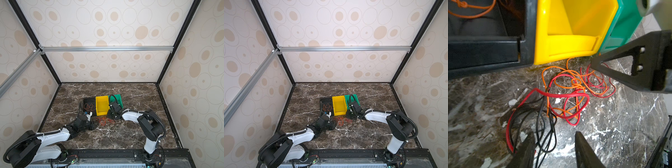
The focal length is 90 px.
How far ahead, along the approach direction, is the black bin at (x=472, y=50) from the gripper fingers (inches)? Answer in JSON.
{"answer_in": 0.4}

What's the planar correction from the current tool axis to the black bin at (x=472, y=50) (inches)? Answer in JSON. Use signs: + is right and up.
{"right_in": -2.3, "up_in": 3.0}

